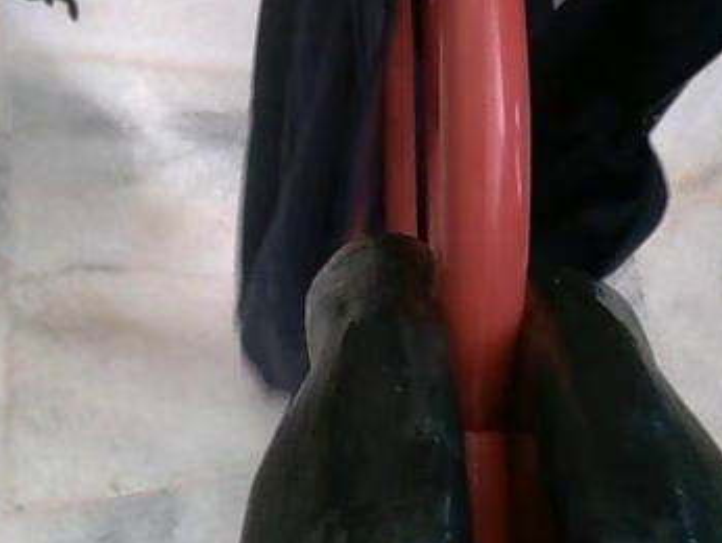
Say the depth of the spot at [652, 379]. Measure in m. Around 0.071 meters.
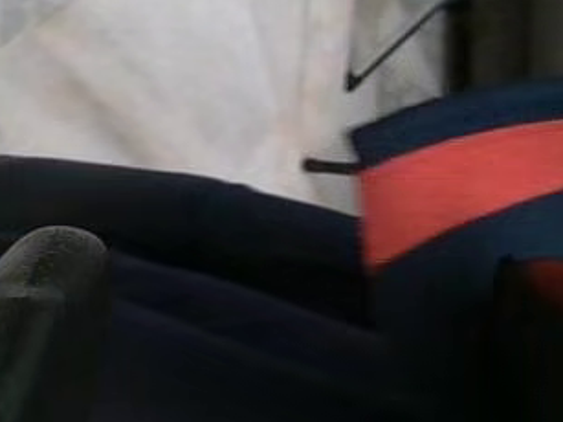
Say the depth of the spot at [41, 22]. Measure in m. Around 0.799 meters.
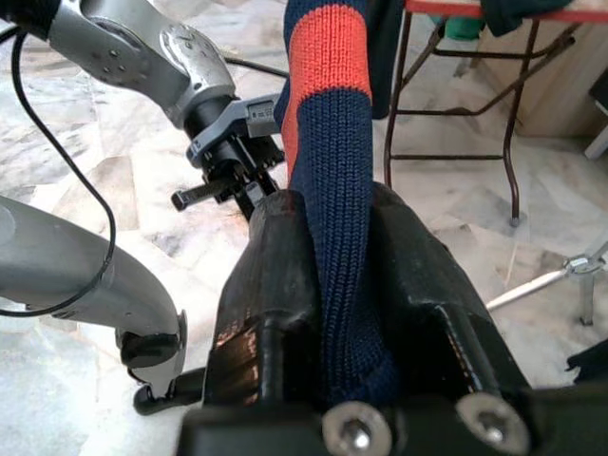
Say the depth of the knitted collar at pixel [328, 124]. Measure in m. Around 0.069 meters.
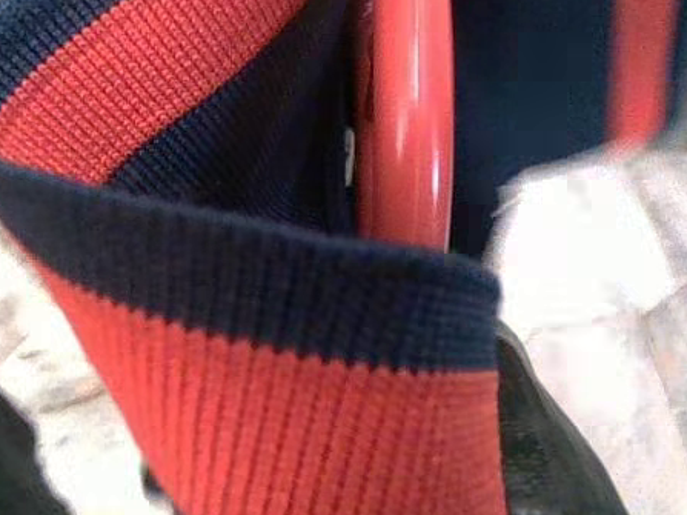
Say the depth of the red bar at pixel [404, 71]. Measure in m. Around 0.066 meters.
